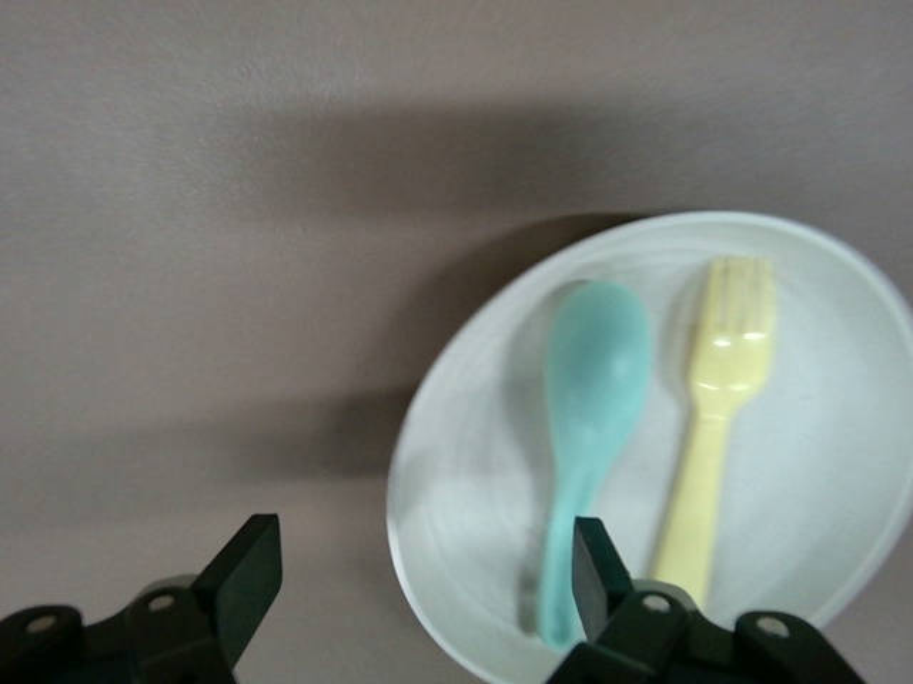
**For pointing straight at the fork at pixel (736, 324), is the needed shift up or down in the camera frame? Format: JSON**
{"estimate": "up"}

**find the forward offset of the fork at pixel (736, 324) from the fingertips along the tool axis
Report lengths in inches. Format: JSON**
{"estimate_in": 1.5}

**Fingertips: closer than 12 in to the plate at pixel (819, 459)? Format: JSON**
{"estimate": true}

**Where is the fork at pixel (736, 324) left-right relative to the gripper fingers, and how far? Report lengths in inches. Format: JSON Count left as positive.**
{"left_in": -4.3}

